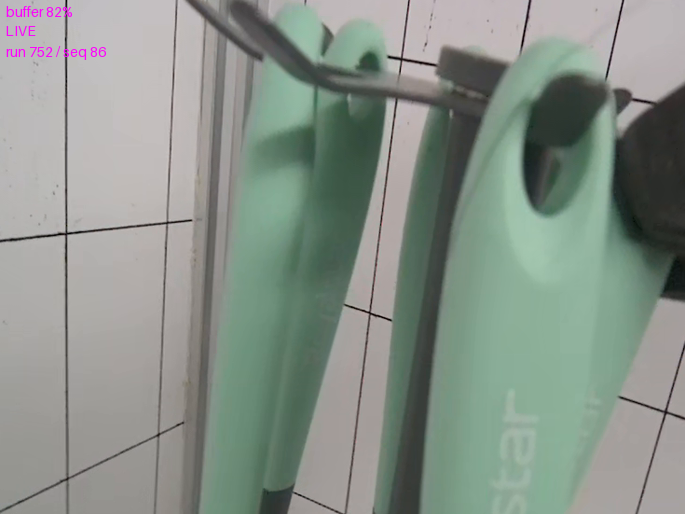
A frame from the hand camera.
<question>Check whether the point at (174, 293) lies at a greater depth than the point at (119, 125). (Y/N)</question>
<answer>Y</answer>
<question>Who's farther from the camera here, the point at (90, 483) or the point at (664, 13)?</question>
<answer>the point at (90, 483)</answer>
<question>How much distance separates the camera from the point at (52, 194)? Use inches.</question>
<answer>approx. 16.6 inches</answer>
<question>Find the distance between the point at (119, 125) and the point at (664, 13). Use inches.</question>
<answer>approx. 13.6 inches</answer>
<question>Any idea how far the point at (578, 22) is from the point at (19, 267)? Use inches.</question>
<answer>approx. 14.1 inches</answer>
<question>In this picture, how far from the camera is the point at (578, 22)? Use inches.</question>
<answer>approx. 14.2 inches</answer>
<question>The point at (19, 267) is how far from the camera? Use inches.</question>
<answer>approx. 16.2 inches</answer>
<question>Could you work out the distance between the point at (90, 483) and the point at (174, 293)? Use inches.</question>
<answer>approx. 5.8 inches</answer>
